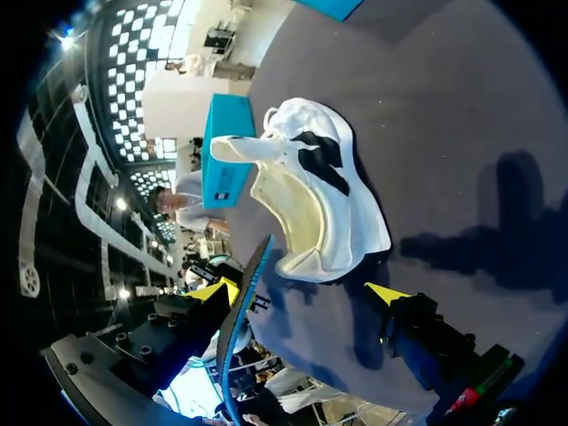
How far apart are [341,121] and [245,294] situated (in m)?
0.237

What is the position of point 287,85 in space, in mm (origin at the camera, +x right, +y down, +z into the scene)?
(-19, -304, 350)

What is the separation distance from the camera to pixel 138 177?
4883 millimetres

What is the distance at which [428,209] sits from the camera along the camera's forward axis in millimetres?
153

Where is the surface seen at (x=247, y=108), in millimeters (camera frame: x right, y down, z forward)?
(-172, -383, 557)

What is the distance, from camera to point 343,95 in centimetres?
22.6

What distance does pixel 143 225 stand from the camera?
5.495 meters

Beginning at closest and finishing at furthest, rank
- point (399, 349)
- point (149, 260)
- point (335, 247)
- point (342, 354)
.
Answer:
point (399, 349) < point (335, 247) < point (342, 354) < point (149, 260)

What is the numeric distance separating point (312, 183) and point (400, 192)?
9.8cm

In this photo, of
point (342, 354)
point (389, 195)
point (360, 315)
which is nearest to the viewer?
point (389, 195)

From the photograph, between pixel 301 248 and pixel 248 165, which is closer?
pixel 301 248

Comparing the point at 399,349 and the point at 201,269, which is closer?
the point at 399,349

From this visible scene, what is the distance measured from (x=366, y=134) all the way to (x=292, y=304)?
0.384m

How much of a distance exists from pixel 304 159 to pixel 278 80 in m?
0.356

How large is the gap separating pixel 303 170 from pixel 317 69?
0.243 m

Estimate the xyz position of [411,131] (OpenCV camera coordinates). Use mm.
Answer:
(122, -92, 155)

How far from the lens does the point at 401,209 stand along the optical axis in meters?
0.180

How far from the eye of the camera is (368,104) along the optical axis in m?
0.194

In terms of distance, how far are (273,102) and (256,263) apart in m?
0.419

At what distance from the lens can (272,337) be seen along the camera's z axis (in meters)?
0.571

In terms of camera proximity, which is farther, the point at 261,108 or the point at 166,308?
the point at 261,108

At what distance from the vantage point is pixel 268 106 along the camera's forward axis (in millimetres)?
437

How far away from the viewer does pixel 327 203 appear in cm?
17.0
